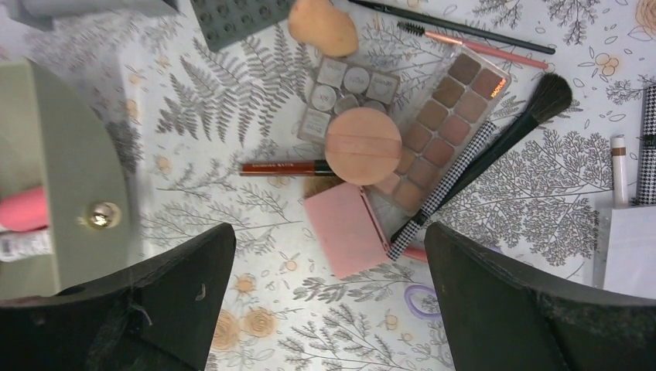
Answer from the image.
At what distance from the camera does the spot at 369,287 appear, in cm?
29.0 cm
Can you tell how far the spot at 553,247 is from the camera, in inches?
10.4 in
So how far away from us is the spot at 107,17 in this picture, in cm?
29.7 cm
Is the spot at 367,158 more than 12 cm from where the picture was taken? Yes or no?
yes
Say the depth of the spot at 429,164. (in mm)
266 mm
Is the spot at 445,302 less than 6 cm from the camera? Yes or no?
no
